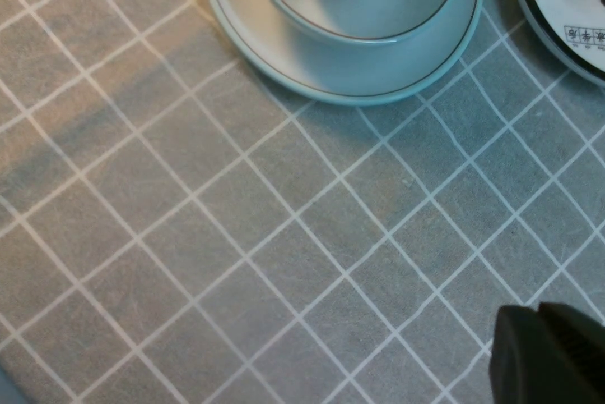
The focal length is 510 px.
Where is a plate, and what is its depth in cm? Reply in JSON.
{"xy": [341, 73], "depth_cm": 31.8}
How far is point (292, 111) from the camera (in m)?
0.321
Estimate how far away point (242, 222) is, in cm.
30.8
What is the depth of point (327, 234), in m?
0.318
